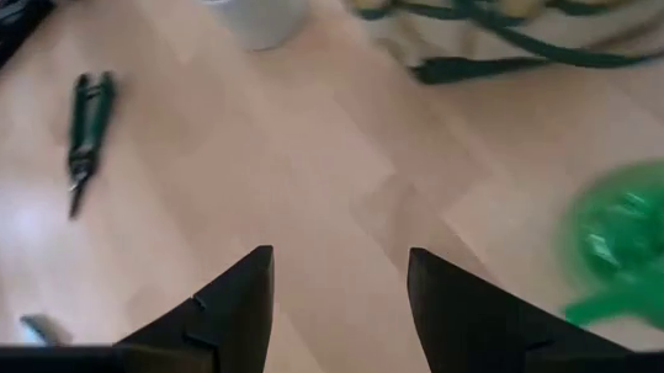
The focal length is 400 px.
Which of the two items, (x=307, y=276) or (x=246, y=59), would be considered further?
(x=246, y=59)

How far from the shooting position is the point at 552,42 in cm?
22.9

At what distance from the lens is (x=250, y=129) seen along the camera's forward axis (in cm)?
36.2

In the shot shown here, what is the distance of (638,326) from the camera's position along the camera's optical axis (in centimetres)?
24.2

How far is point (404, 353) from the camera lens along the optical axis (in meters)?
0.28

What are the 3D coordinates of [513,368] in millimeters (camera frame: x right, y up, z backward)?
(28, -28, -62)

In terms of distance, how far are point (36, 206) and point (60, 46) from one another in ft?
0.68

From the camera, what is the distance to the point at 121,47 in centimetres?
44.8

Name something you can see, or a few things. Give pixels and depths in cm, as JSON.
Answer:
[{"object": "bottle", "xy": [642, 243], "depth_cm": 24.2}]

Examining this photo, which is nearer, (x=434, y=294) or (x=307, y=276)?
(x=434, y=294)

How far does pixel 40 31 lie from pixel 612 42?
0.63m

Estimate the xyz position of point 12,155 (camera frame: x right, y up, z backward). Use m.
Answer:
(-0.402, 0.039, -0.476)

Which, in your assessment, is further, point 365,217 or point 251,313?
point 365,217

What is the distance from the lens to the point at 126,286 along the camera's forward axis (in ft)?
1.22

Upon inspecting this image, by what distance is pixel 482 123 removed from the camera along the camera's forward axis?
0.30 meters

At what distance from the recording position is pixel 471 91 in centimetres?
30.5

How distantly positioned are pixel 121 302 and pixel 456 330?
378mm

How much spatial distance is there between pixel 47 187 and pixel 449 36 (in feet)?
1.49
